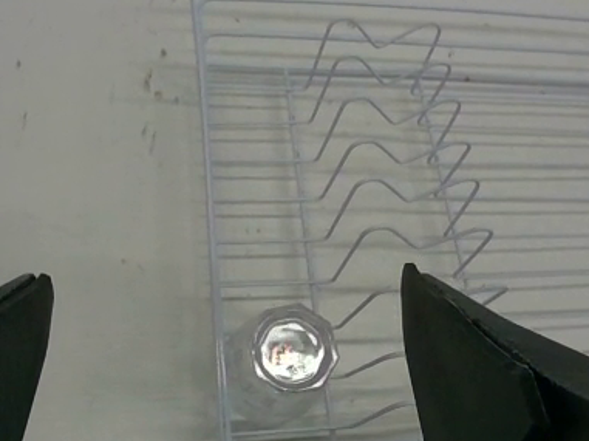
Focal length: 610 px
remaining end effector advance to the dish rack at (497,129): 304 millimeters
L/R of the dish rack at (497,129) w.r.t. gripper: Right
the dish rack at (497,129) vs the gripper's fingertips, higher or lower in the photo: Higher
